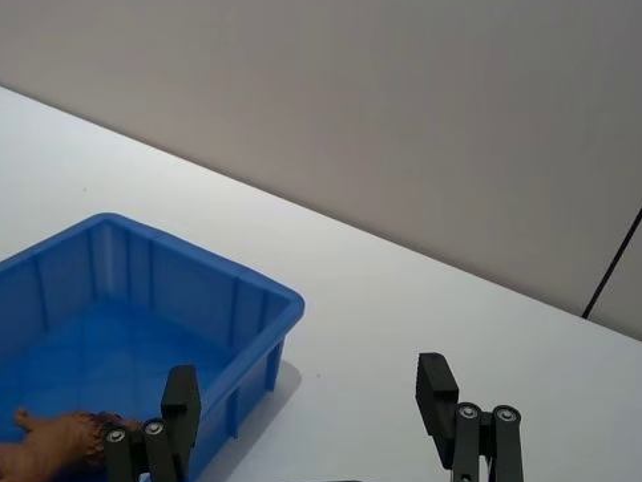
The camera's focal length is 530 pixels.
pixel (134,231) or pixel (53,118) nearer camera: Pixel (134,231).
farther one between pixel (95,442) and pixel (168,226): Pixel (168,226).
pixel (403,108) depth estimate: 517 millimetres.
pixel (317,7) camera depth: 514 millimetres.
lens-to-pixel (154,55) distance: 628 millimetres.
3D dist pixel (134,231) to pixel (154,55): 335 millimetres.
